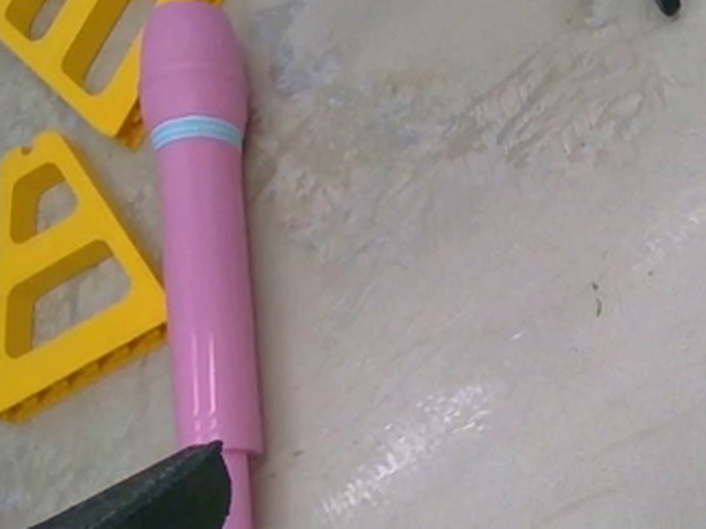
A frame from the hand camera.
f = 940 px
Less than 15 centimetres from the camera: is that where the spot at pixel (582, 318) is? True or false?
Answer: false
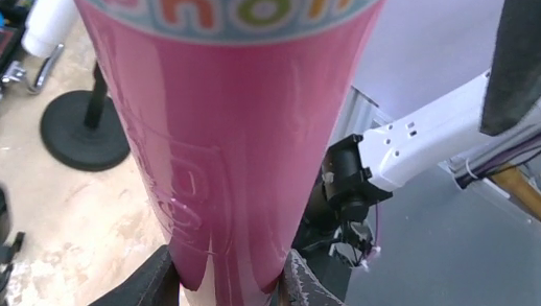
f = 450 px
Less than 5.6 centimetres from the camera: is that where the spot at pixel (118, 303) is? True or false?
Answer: false
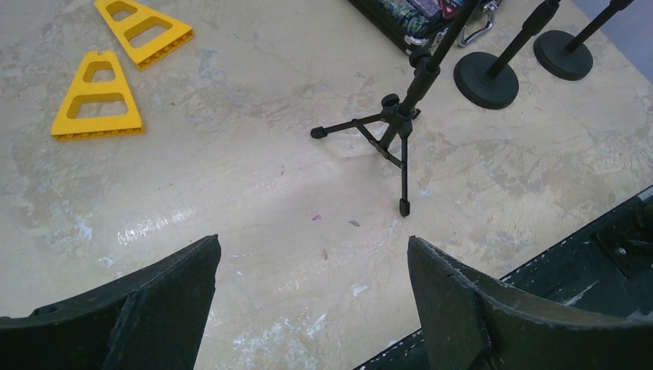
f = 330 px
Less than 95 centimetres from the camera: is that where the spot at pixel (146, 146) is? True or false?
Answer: true
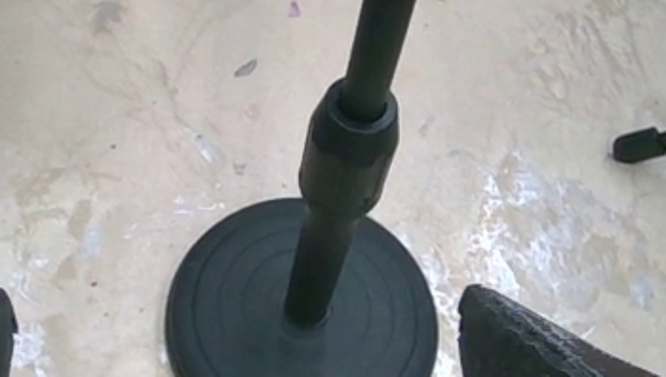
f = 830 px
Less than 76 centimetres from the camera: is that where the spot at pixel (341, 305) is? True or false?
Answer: true
